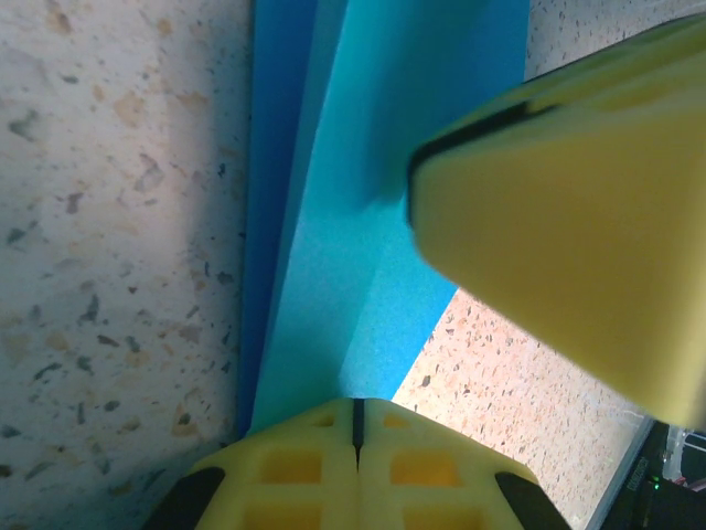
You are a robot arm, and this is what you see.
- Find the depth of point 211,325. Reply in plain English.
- The camera is separated from point 211,325 by 70 mm.
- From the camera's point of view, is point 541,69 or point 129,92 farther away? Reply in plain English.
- Given point 129,92 and point 541,69, the farther one from the lens is point 541,69.
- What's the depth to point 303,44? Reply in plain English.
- Point 303,44 sits 69 mm from the camera.
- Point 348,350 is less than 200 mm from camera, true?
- Yep.
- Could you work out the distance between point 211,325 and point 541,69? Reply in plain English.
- The Euclidean distance from point 211,325 to point 541,69 measures 132 mm.
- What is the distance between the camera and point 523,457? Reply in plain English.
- From the viewpoint of this photo, point 523,457 is 179 mm away.
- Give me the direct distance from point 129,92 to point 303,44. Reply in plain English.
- Between point 129,92 and point 303,44, the distance is 28 mm.
